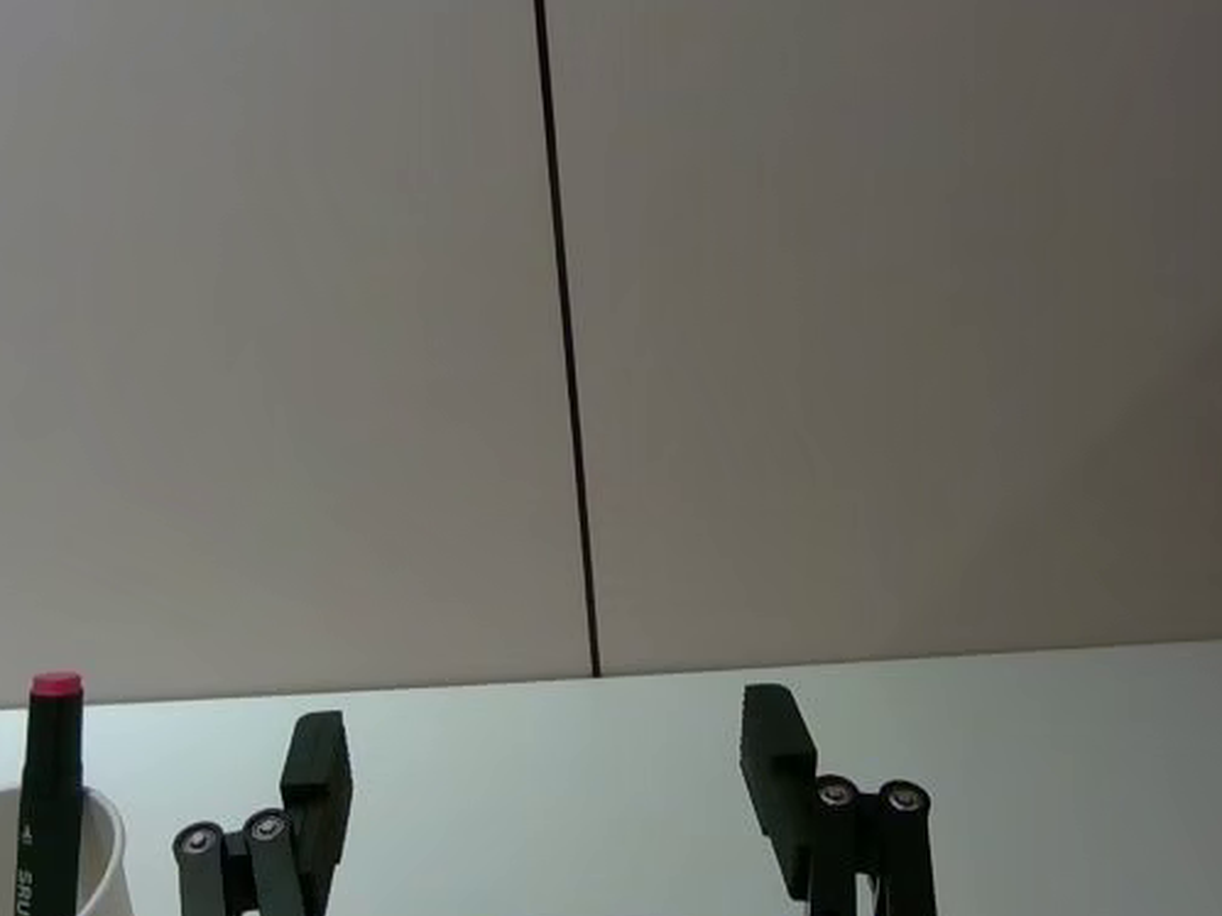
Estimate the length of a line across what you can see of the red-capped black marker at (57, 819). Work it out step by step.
True size ~ 1.7 cm
Opposite edges: (21, 817), (79, 821)
Apparent size = sqrt((79 - 21)**2 + (821 - 817)**2) = 58 px
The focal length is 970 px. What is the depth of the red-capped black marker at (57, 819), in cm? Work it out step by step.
Distance = focal length * true size / apparent size = 970 * 1.7 / 58 = 28.4 cm
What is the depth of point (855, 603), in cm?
49.0
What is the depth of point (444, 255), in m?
0.430
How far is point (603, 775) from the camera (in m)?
0.451
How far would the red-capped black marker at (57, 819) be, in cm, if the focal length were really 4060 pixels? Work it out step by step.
Distance = focal length * true size / apparent size = 4060 * 1.7 / 58 = 119.0 cm
